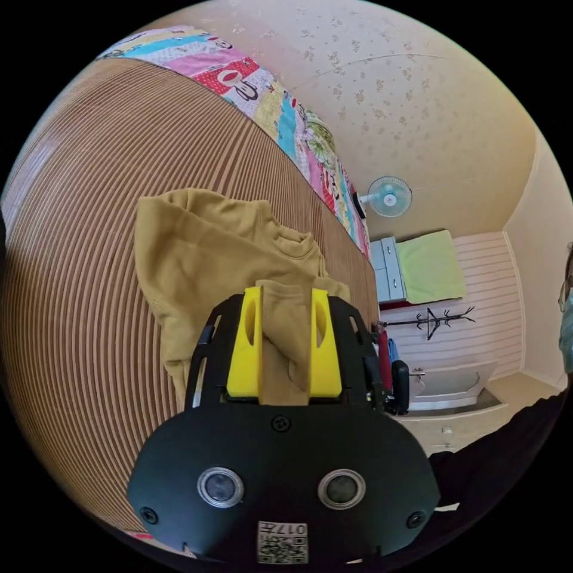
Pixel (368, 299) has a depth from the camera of thirty-seven inches.
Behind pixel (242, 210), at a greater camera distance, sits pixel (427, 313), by sixty-one inches.
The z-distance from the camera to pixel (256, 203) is ten inches.
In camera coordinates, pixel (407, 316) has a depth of seventy-seven inches.
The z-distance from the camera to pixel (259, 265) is nine inches.
